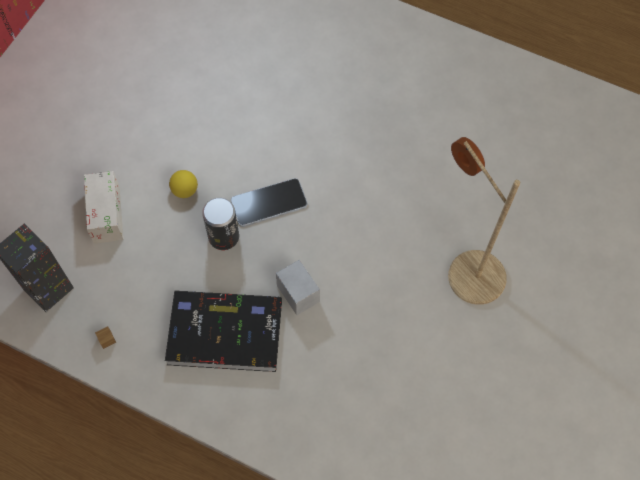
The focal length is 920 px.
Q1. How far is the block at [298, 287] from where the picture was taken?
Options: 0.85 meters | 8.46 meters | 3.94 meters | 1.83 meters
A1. 1.83 meters

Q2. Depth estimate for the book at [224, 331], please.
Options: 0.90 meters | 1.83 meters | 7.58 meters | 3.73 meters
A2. 1.83 meters

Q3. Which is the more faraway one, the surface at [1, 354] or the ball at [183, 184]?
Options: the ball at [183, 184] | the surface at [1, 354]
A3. the surface at [1, 354]

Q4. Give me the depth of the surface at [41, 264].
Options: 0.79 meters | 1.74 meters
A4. 1.74 meters

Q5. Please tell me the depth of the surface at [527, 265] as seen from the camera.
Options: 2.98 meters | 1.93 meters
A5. 1.93 meters

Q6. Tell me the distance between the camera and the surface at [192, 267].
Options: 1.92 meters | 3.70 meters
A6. 1.92 meters

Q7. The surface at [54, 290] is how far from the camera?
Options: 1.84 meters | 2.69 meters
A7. 1.84 meters

